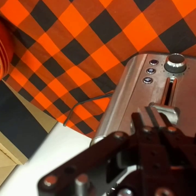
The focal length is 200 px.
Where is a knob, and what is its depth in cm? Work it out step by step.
Pixel: (175, 64)
Endpoints: (165, 63), (185, 63)
Apparent span = 185 - 165 = 20 px
True span ≈ 2.6 cm
Depth = focal length * true span / apparent span = 200 * 2.6 / 20 = 26.0 cm
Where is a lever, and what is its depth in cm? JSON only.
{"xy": [171, 113], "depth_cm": 20.3}
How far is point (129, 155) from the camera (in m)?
0.124
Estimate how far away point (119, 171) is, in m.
0.125
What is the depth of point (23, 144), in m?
0.880
